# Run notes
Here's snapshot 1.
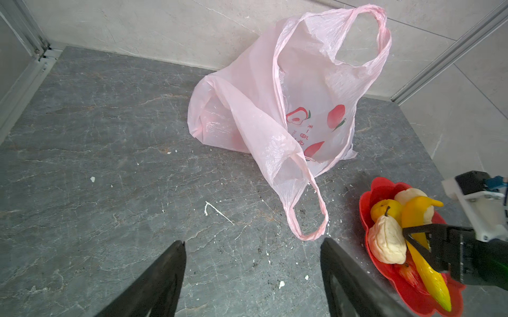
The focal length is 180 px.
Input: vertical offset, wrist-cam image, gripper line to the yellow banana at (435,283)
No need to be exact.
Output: 24 cm down.
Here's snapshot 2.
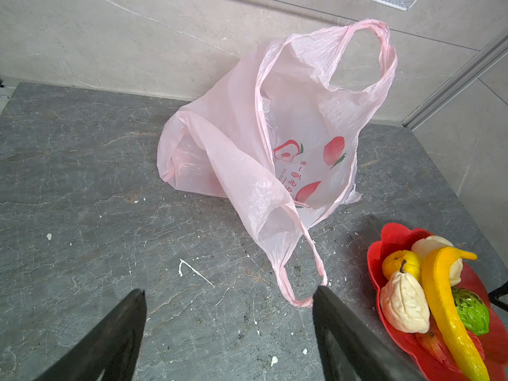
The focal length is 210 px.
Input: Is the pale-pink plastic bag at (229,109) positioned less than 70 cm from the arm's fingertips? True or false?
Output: True.
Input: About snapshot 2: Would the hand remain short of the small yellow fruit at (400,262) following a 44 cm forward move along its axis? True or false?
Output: False.
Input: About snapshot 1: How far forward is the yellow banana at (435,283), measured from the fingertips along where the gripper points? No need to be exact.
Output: 11 cm.
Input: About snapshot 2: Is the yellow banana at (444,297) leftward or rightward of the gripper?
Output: Right.
